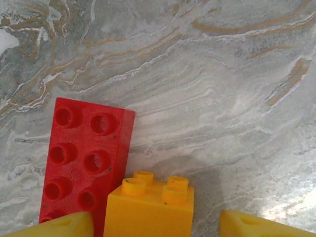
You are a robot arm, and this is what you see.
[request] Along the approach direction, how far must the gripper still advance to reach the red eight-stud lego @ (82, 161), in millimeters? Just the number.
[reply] 13
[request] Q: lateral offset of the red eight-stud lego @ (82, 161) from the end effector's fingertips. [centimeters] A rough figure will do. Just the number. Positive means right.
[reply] -3
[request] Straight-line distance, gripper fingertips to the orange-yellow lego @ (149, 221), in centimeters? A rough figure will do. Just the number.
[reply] 1
